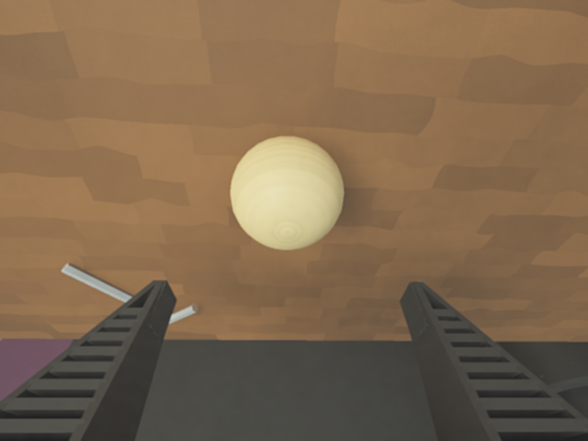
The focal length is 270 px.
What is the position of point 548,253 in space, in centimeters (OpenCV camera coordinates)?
(15.6, 2.0, 16.4)

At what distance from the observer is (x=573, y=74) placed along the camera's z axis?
0.097m

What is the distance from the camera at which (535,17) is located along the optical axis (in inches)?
3.39

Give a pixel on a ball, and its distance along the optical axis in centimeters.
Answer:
[287,193], 8.3 centimeters

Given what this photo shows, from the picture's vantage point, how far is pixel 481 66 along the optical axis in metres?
0.095

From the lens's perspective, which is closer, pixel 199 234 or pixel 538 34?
pixel 538 34

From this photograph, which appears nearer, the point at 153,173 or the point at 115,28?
the point at 115,28

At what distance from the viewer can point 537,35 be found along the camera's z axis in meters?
0.089

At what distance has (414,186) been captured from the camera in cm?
12.9

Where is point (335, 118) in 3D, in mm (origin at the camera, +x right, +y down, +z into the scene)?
(17, -40, 106)

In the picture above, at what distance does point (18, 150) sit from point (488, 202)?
21.6cm

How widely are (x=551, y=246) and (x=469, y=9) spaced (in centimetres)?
14.9

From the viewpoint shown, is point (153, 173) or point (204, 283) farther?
point (204, 283)

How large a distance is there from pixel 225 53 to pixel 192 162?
46mm

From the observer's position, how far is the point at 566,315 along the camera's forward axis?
217 mm

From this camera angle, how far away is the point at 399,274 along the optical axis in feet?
0.575

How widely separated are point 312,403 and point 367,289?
41.6 centimetres

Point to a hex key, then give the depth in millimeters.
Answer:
(116, 289), 175 millimeters

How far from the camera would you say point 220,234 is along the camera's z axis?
0.148m
